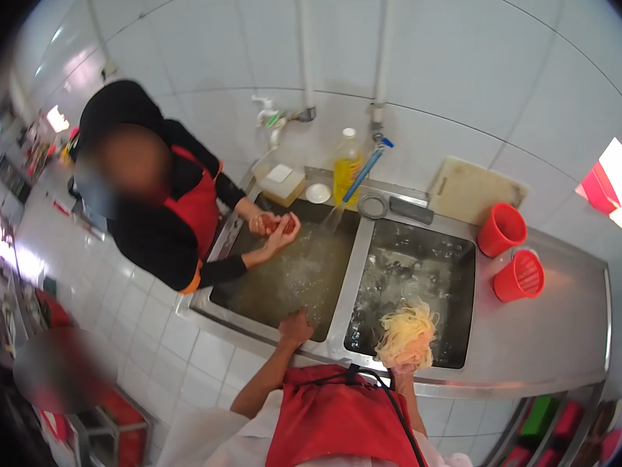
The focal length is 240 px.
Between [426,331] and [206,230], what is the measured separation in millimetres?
673

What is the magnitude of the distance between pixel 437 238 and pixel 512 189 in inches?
13.96

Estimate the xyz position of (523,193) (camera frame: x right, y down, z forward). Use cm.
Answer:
(74.7, -14.4, 58.1)

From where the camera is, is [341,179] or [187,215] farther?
[341,179]

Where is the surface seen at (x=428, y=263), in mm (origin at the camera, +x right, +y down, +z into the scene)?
(472, 123, 873)

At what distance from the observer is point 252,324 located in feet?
2.104

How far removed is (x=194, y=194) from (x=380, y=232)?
741mm

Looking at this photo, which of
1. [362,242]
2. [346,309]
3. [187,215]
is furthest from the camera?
[362,242]

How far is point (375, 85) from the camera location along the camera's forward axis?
1.730 feet

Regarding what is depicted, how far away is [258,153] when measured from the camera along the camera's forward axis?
928mm

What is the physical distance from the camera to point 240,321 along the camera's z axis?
66.2cm

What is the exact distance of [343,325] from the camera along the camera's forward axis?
645 mm

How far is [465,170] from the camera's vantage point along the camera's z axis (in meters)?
0.639

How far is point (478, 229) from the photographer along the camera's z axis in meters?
0.719

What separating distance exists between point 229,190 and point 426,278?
32.02 inches

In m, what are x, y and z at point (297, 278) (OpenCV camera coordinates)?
(-0.051, 0.168, 0.888)

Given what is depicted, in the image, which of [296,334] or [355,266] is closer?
[296,334]

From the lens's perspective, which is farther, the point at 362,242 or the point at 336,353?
the point at 362,242

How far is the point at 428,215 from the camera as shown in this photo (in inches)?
30.87

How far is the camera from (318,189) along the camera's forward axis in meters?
0.852

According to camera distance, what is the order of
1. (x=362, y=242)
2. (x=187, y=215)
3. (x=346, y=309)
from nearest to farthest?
(x=187, y=215)
(x=346, y=309)
(x=362, y=242)

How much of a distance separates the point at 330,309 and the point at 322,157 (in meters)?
0.551

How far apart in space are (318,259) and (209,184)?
0.490 m
